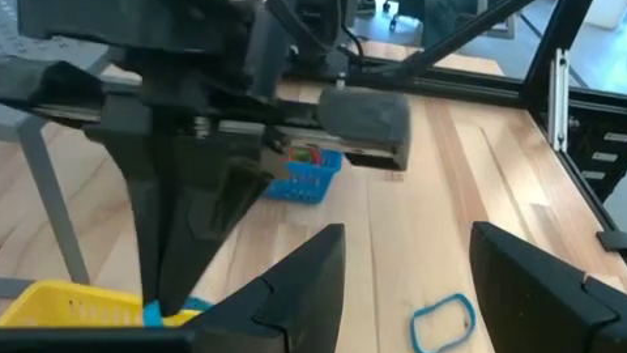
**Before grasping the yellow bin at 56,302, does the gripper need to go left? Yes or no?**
yes

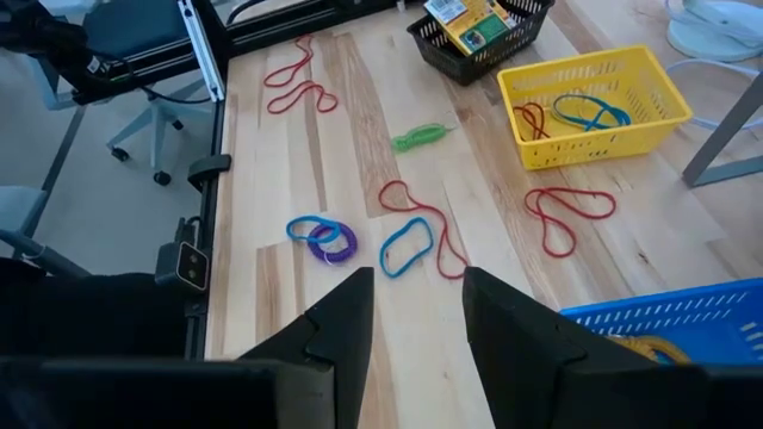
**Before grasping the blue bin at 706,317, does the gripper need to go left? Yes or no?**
no

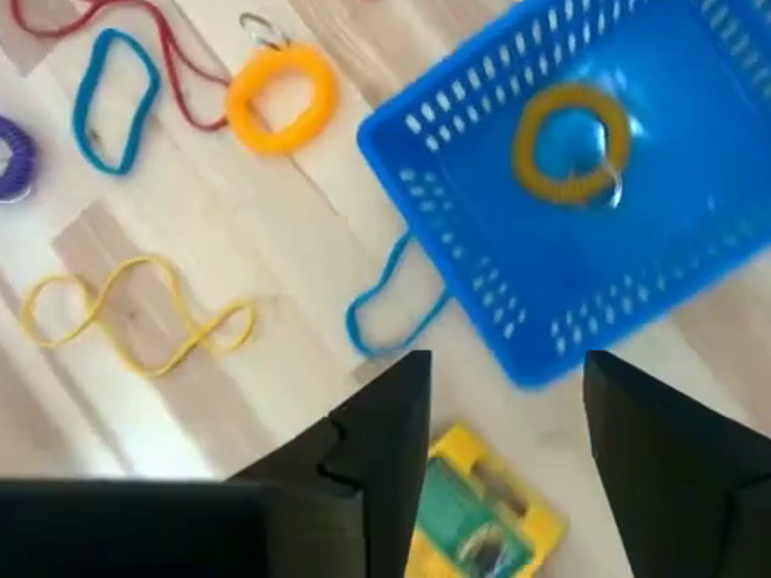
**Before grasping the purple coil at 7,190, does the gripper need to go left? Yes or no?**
yes

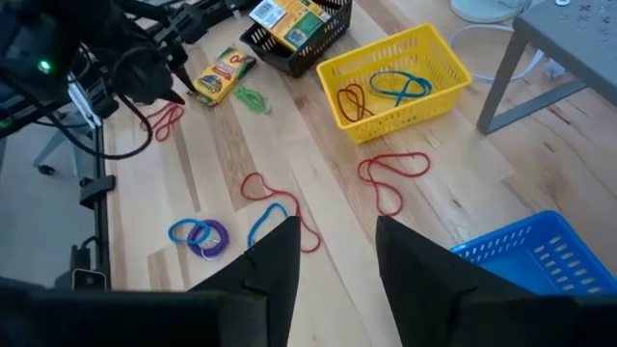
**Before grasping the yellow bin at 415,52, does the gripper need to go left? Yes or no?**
no

